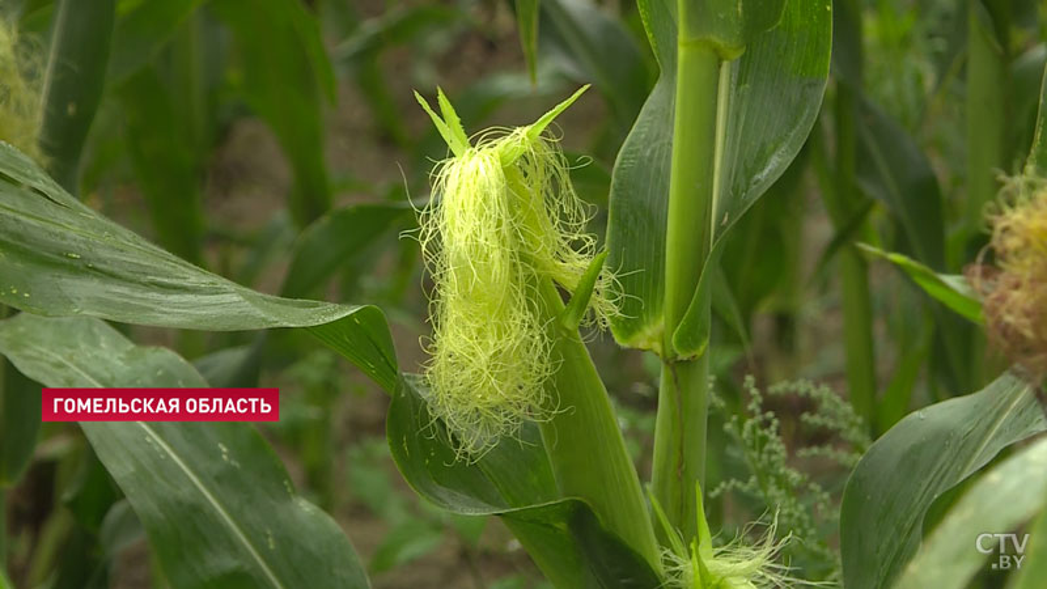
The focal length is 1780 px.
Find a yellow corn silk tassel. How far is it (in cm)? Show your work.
Location: (499, 276)
Opposite edges: (480, 454), (509, 130)
Size in pixels = sqrt((509 - 480)^2 + (454 - 130)^2) = 325 px
True size: about 13.7 cm
Distance = focal length * true size / size in pixels = 1780 * 13.7 / 325 = 75.0 cm
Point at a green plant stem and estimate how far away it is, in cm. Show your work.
Location: (683, 282)
Opposite edges: (675, 525), (683, 3)
Size in pixels = sqrt((683 - 675)^2 + (525 - 3)^2) = 522 px
True size: about 23.4 cm
Distance = focal length * true size / size in pixels = 1780 * 23.4 / 522 = 79.8 cm
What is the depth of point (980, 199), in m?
1.12
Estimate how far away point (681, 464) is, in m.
0.82
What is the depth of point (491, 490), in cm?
83.1
